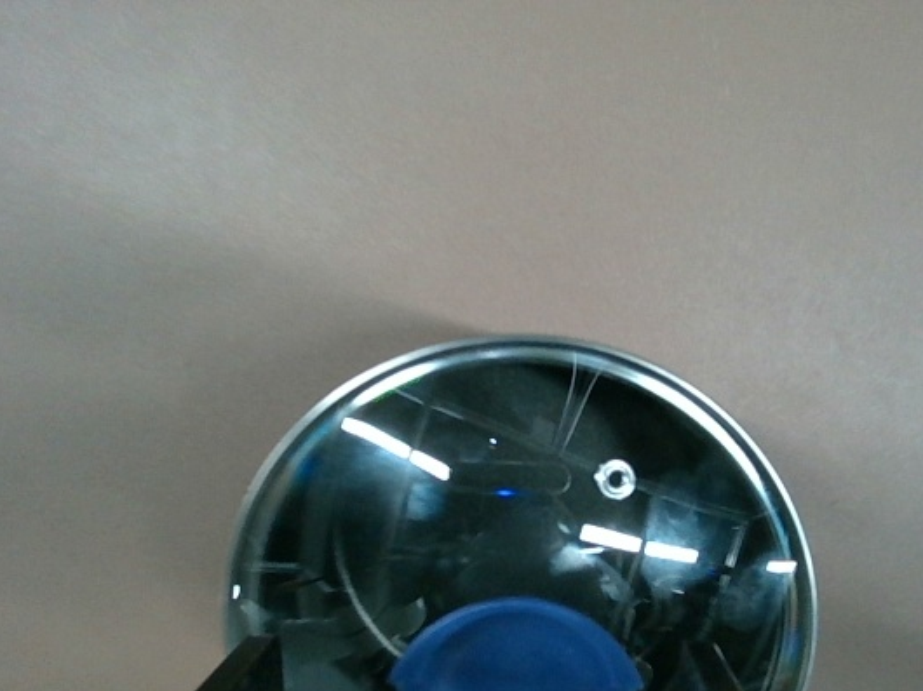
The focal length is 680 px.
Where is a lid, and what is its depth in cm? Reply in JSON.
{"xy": [478, 470], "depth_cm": 19.4}
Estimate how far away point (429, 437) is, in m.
0.19
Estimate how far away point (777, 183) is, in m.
0.26
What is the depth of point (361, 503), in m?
0.20
